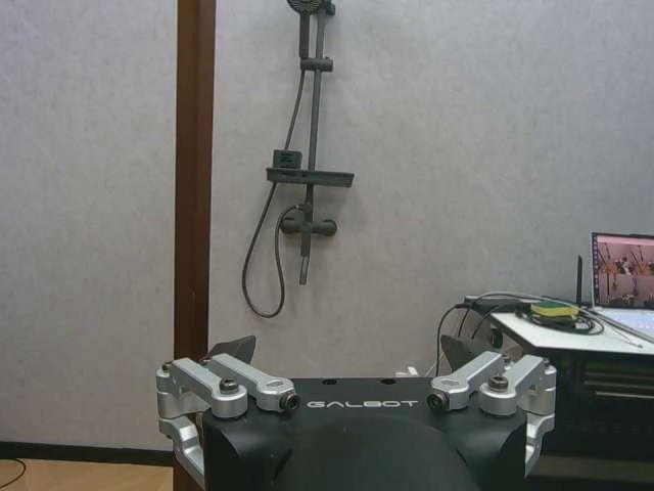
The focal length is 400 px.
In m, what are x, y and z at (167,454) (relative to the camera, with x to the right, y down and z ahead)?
(-0.587, 0.742, 1.454)

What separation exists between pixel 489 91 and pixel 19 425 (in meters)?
2.04

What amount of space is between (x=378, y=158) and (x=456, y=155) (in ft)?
0.86

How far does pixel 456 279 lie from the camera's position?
4.582ft

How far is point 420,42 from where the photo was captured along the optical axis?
4.280ft

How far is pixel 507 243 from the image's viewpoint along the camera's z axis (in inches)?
54.35

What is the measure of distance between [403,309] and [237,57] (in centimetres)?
101.4

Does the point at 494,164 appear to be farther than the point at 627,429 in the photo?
Yes

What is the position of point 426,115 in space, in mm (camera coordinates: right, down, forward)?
(327, -452, 1332)

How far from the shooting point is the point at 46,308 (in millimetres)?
1416

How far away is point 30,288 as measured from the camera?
4.622ft

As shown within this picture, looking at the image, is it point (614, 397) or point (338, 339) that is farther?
point (338, 339)

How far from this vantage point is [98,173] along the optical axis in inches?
53.55

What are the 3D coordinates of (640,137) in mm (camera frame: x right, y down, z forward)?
(1046, -380, 1334)

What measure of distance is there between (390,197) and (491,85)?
493 millimetres

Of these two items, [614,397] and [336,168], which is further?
[336,168]

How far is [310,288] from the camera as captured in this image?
4.603ft

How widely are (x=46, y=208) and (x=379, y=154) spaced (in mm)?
1158

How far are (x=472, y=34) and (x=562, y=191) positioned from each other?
0.60 m

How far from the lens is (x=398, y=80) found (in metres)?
1.32

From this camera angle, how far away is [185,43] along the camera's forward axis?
52.8 centimetres
